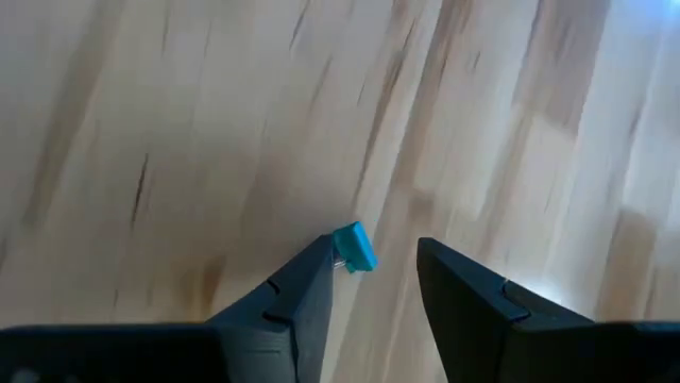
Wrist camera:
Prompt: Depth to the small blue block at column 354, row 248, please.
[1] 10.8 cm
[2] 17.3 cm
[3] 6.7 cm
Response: 1

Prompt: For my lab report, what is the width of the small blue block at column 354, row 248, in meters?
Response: 0.011 m.

